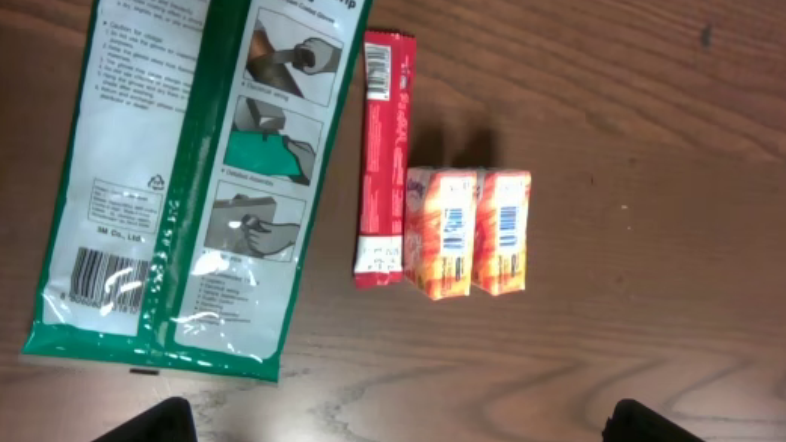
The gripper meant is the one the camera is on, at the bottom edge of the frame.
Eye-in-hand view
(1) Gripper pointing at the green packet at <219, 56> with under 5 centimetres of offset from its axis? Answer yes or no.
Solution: no
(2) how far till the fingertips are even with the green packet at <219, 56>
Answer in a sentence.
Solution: Measured along the approach axis, the fingertips are short of the green packet at <219, 56> by 8.2 inches.
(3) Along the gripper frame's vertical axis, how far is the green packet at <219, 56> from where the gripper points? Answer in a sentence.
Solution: The TCP, moving up or down in the gripper frame to center on the green packet at <219, 56>, needs to go 2.0 inches up.
